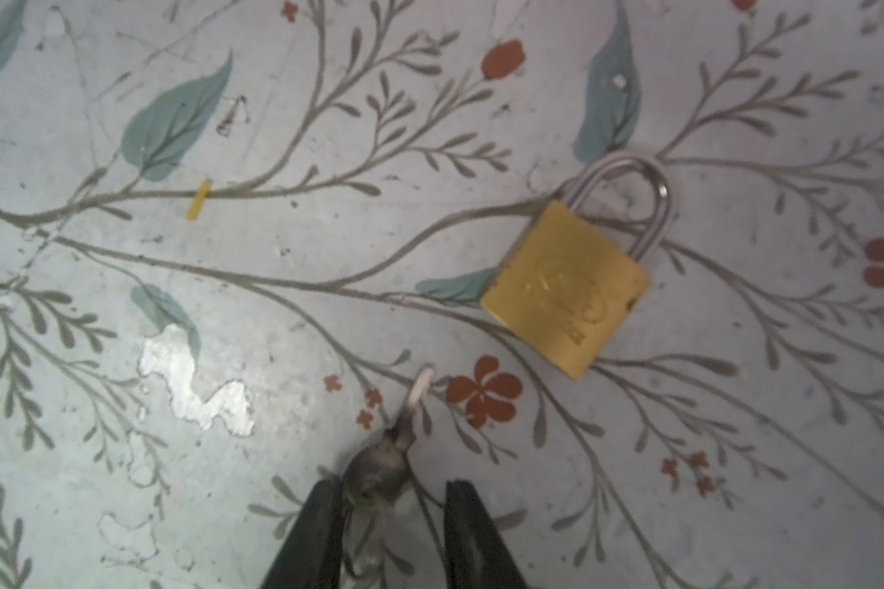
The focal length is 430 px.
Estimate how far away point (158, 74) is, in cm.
9.5
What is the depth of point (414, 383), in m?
0.096
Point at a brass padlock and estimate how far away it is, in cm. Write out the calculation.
Pixel: (563, 293)
Edge pixels: (525, 341), (660, 165)
Apparent size = sqrt((660 - 525)**2 + (341 - 165)**2) = 222 px
Real size ~ 4.4 cm
Distance from the camera = focal length * real size / apparent size = 430 * 4.4 / 222 = 8.5 cm
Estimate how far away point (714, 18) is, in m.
0.088
